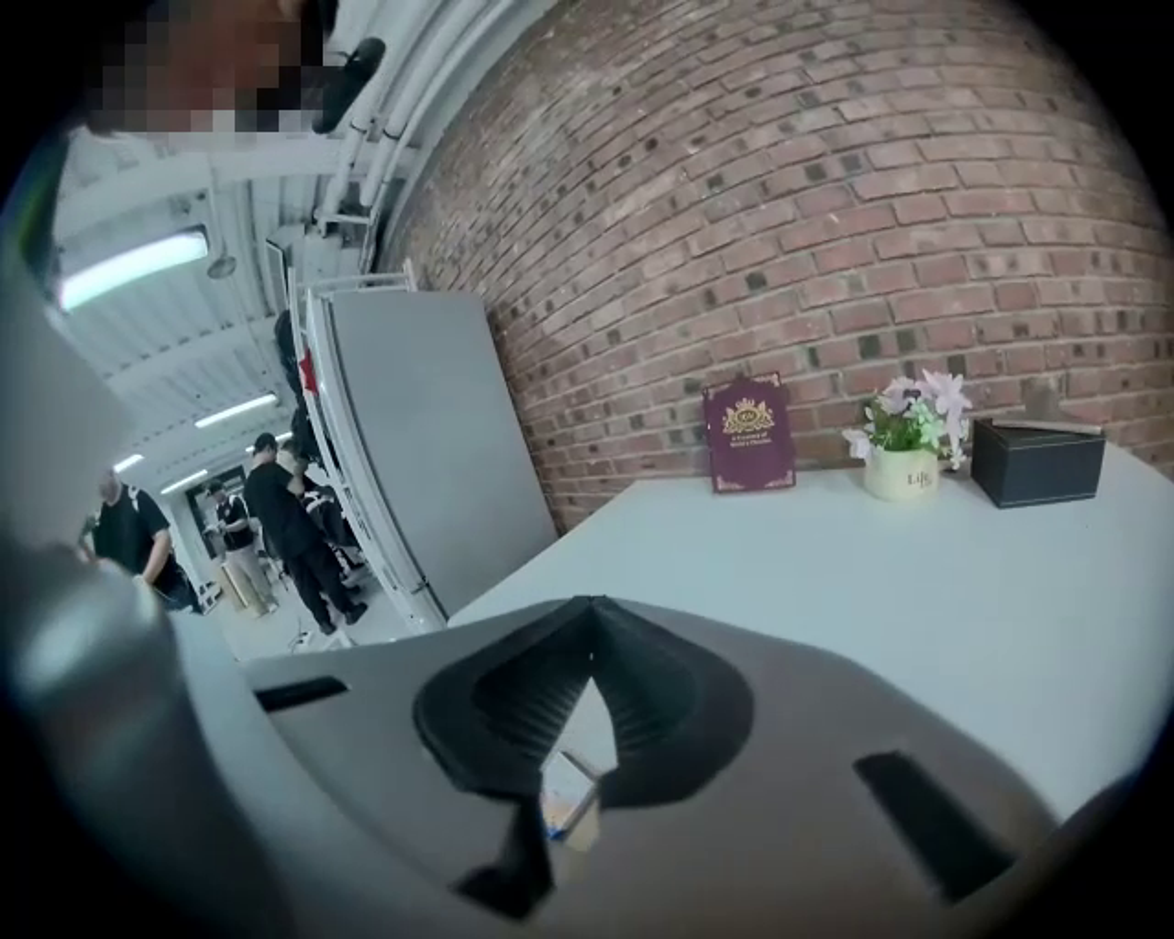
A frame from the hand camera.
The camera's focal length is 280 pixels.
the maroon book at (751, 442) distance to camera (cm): 48.4
